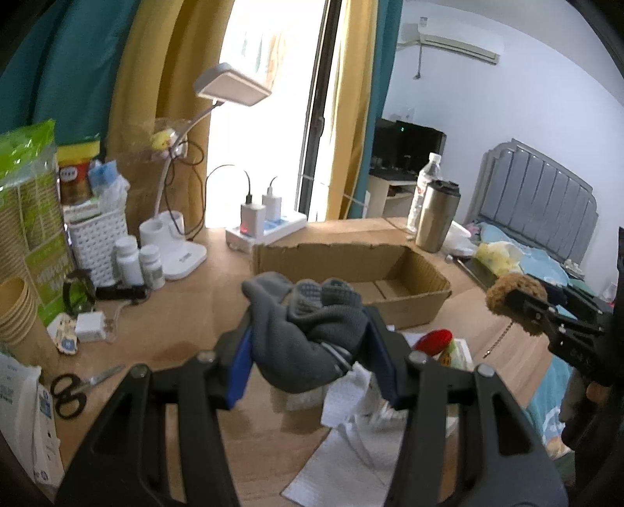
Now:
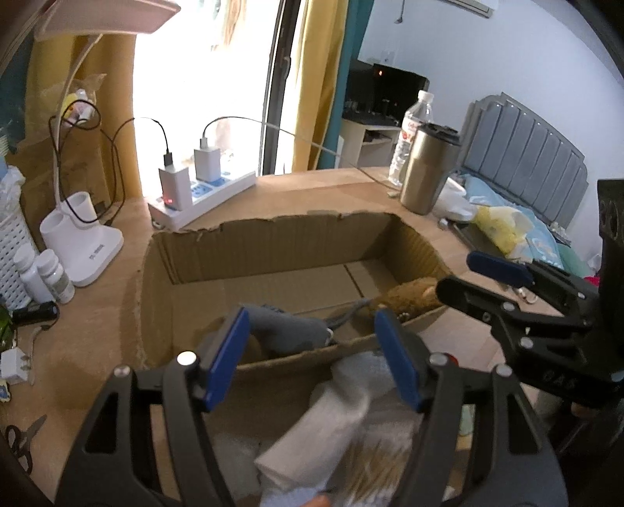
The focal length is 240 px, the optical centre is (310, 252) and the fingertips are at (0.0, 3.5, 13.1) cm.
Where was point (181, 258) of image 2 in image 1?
[268, 264]
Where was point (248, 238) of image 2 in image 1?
[313, 256]
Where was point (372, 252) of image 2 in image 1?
[392, 274]
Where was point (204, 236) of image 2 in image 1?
[286, 251]
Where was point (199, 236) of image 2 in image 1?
[283, 251]
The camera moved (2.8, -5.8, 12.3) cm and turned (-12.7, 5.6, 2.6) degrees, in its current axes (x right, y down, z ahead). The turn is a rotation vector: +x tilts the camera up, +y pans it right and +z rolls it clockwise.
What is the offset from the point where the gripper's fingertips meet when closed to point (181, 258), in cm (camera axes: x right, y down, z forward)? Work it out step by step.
Match in image 1: (268, 264)
Lens distortion: too large to triangulate
Depth ≈ 20.2 cm
Right of the camera ≈ -12.1 cm
Down from the camera ≈ 0.5 cm
From the fingertips = (right, down, depth) - fingertips = (-12.1, 0.5, 20.2) - (0.0, 3.5, 13.1) = (-12.1, -3.0, 7.1) cm
Would closing now pinch that exact spot? no
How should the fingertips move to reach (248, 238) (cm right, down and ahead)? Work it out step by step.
Match in image 1: (313, 256)
Lens distortion: too large to triangulate
Depth ≈ 21.8 cm
Right of the camera = (x - centre x) · depth / focal length = (248 - 310) · 21.8 / 240 = -5.6 cm
Down from the camera = (y - centre y) · depth / focal length = (238 - 252) · 21.8 / 240 = -1.3 cm
From the fingertips = (right, down, depth) - fingertips = (-5.6, -1.3, 21.8) - (0.0, 3.5, 13.1) = (-5.6, -4.8, 8.7) cm
Would closing now pinch that exact spot? no
